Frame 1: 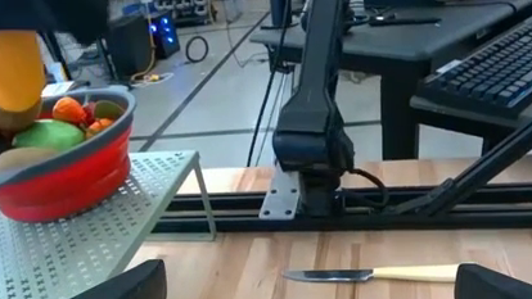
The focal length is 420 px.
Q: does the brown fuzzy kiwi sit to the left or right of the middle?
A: left
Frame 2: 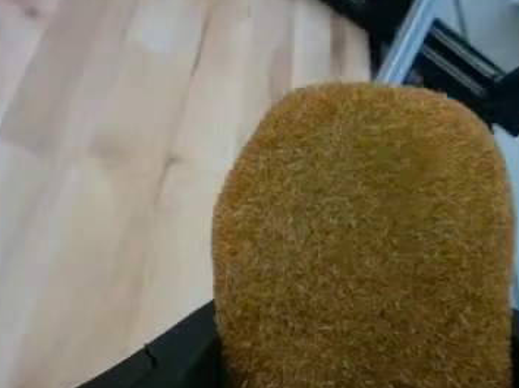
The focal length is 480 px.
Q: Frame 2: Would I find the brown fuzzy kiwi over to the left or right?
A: right
